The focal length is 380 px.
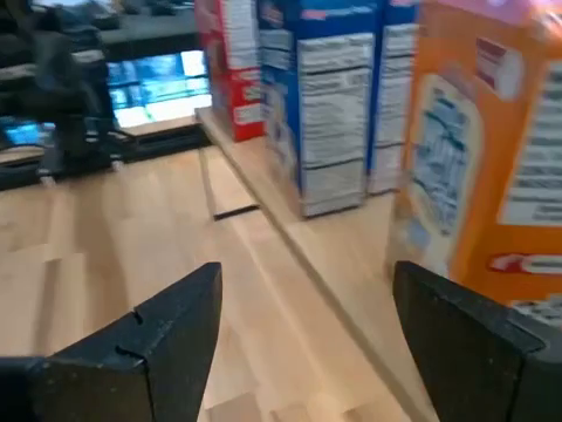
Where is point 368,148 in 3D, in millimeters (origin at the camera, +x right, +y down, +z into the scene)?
(50, -36, 218)

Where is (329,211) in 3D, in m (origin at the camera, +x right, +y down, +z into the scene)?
(0.030, 0.000, 0.233)

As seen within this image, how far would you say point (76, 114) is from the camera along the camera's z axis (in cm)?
57.6

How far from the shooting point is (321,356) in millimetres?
317

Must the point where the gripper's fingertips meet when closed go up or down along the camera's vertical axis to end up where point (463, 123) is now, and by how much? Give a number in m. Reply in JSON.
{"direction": "up", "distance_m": 0.041}

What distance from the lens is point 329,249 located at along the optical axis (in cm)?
20.5

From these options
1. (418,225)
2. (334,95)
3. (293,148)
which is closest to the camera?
(418,225)

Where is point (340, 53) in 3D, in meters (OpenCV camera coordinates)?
(0.028, -0.074, 0.178)

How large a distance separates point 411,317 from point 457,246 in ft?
0.078

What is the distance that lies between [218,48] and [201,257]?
0.229 metres

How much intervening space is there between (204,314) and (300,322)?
10.85 inches

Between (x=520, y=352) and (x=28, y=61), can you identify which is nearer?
(x=520, y=352)

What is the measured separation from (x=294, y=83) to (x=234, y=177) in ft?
1.339

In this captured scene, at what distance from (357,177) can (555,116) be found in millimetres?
149

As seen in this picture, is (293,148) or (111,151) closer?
(293,148)

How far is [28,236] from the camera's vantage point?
1.587 ft

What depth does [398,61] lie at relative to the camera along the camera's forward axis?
0.196 meters

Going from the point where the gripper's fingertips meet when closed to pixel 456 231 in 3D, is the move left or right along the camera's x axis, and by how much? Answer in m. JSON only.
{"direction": "right", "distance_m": 0.038}

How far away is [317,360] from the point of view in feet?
1.035

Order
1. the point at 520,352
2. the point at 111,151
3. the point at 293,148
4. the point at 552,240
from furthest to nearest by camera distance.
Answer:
the point at 111,151 > the point at 293,148 > the point at 552,240 > the point at 520,352

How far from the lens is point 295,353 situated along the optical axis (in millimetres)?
322

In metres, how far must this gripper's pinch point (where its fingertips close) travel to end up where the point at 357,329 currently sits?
0.068

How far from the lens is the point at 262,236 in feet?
1.509

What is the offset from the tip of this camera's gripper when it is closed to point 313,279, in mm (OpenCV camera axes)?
(8, 17, 91)

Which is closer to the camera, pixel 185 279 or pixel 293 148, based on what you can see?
pixel 185 279

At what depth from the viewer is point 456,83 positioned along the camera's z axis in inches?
3.86

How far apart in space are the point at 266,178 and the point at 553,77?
212 mm
